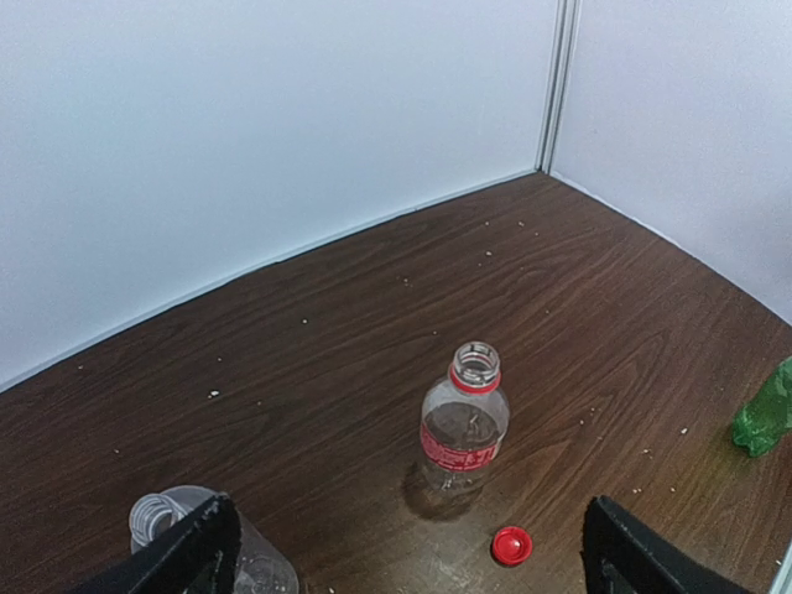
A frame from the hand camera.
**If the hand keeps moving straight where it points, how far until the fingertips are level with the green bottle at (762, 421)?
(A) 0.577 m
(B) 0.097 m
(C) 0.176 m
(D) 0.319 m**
(C)

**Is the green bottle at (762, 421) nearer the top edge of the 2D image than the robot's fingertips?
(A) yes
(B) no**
(A)

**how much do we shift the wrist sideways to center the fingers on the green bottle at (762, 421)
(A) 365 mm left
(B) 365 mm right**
(B)

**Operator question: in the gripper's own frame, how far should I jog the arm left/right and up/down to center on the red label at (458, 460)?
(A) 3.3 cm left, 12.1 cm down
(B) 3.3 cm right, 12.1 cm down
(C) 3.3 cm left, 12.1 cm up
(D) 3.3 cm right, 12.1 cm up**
(B)

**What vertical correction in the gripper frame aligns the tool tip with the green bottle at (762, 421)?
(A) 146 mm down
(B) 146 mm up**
(A)

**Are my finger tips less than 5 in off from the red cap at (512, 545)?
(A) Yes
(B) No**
(B)

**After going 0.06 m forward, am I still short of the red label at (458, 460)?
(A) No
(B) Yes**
(B)

